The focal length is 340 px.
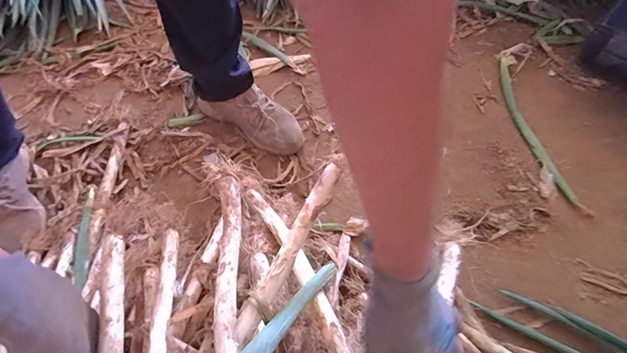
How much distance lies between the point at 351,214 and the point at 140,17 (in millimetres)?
790

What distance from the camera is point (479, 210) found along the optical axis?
65.0 centimetres

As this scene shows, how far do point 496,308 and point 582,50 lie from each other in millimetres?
712

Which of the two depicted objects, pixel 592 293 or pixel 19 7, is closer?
pixel 592 293

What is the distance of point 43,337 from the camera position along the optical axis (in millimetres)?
258

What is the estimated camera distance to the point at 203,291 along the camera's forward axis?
503 millimetres

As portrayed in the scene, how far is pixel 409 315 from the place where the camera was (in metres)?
0.25

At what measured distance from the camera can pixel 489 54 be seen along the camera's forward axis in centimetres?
87.9

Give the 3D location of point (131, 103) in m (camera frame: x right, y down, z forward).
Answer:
(-0.405, -0.163, 0.753)

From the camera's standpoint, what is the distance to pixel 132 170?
66.2 centimetres

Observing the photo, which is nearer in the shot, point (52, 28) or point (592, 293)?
point (592, 293)

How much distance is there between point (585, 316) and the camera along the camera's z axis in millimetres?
564

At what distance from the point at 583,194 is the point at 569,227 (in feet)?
0.29

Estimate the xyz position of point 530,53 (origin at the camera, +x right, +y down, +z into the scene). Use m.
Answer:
(0.581, -0.328, 0.904)

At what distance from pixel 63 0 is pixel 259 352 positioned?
105.0cm

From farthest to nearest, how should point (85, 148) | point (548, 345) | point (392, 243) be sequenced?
1. point (85, 148)
2. point (548, 345)
3. point (392, 243)

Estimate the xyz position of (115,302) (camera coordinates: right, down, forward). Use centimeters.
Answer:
(-19.7, 12.5, 33.6)

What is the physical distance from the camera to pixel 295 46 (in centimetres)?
87.7

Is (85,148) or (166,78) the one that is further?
(166,78)

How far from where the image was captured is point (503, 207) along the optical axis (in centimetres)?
64.9

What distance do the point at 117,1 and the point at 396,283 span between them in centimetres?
104.2

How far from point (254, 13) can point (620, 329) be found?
1.02m

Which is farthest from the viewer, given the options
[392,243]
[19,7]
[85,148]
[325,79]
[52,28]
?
[52,28]
